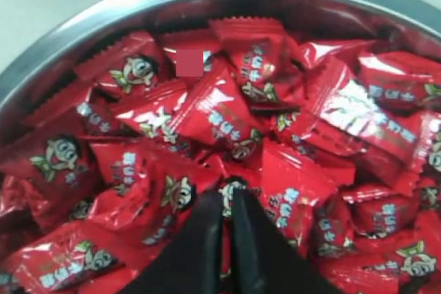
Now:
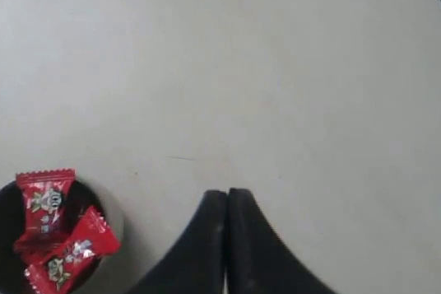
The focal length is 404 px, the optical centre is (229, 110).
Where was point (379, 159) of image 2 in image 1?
out of view
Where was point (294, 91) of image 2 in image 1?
out of view
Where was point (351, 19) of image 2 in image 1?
out of view
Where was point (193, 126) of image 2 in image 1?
out of view
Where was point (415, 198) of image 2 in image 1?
out of view
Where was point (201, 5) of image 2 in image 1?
out of view
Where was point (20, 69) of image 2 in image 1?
out of view
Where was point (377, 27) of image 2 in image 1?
out of view
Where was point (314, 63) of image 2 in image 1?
out of view
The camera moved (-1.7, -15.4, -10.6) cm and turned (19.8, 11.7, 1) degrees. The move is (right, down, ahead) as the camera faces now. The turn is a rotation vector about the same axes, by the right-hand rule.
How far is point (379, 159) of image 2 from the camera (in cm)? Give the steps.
Match in image 1: out of view, so can't triangulate
Depth ≈ 33.3 cm
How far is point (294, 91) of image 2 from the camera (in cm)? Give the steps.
Match in image 1: out of view, so can't triangulate
Depth ≈ 33.9 cm
